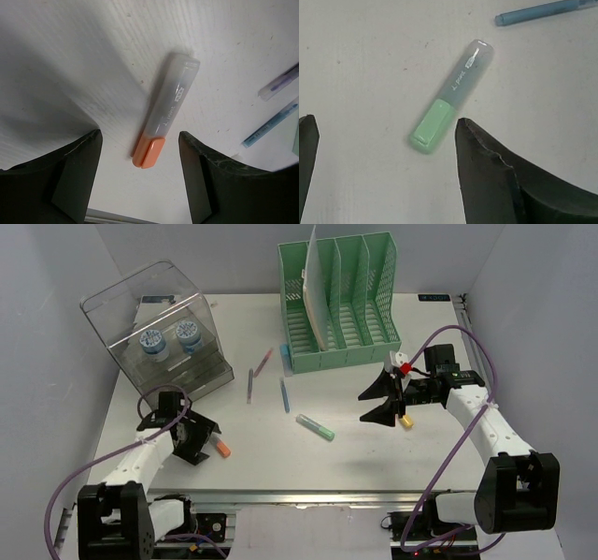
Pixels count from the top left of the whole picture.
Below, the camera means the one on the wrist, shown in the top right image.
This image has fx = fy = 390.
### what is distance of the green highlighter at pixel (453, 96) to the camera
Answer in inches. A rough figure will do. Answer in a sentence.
The depth is 13 inches.

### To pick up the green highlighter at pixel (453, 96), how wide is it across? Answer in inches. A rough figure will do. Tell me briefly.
Probably around 1 inch.

